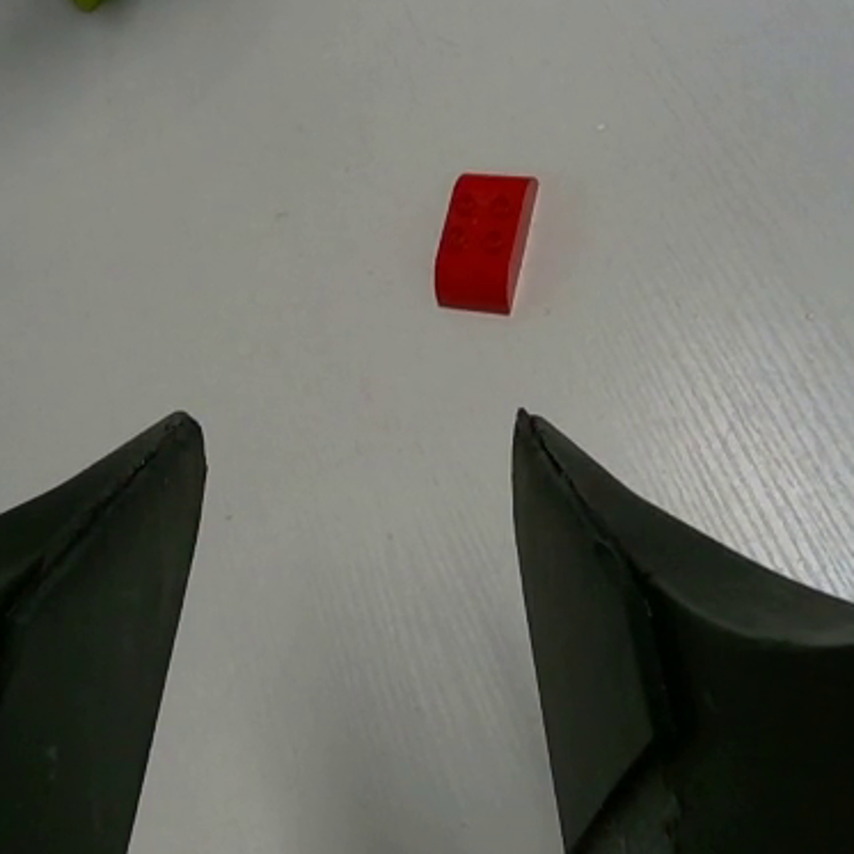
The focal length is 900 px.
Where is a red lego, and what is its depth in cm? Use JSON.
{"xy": [481, 243], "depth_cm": 37.1}
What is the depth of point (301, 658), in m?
0.350
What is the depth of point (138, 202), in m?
0.463
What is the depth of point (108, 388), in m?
0.426
